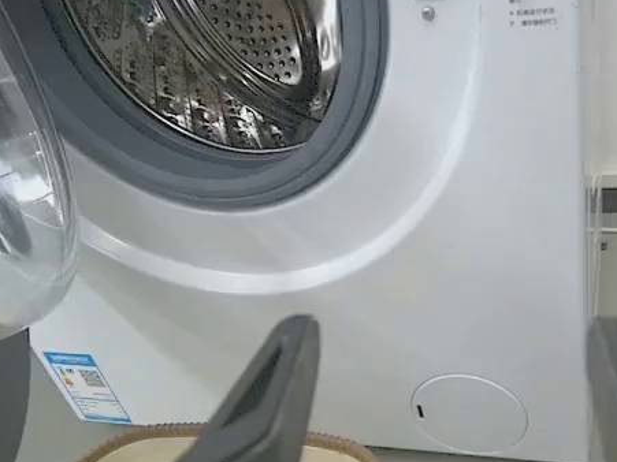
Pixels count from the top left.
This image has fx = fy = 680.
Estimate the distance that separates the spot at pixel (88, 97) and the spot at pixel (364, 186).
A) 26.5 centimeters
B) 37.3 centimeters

A

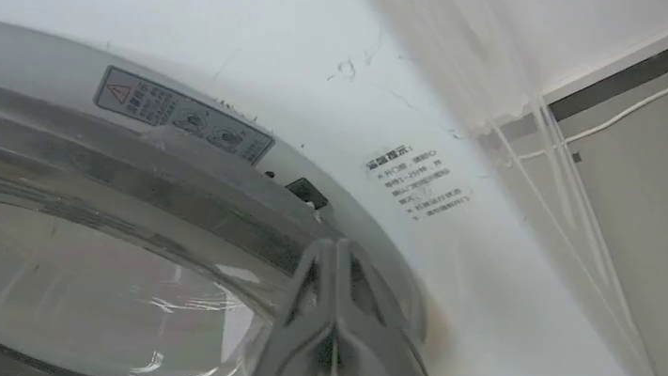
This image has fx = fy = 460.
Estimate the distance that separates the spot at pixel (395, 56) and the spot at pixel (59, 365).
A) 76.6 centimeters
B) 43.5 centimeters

B

